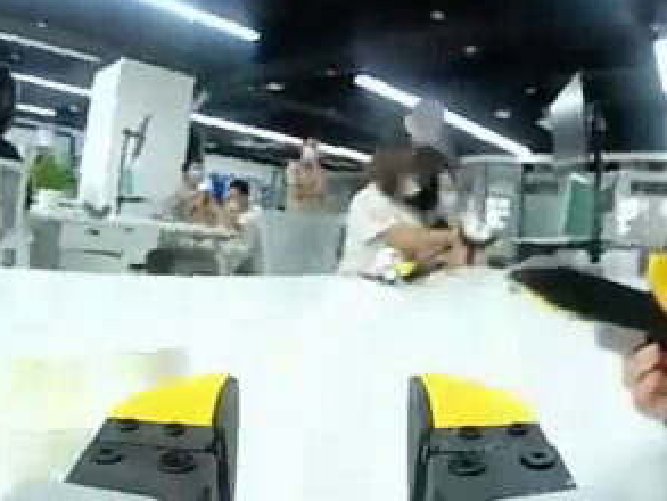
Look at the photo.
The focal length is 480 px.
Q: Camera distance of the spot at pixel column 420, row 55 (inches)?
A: about 166.3 inches
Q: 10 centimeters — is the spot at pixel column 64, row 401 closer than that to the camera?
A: no
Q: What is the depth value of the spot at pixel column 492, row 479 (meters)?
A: about 0.072 meters
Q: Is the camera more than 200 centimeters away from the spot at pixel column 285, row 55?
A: yes
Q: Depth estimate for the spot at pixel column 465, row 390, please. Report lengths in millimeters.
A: about 101 millimeters
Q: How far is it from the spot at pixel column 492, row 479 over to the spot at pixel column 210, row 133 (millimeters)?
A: about 6033 millimeters
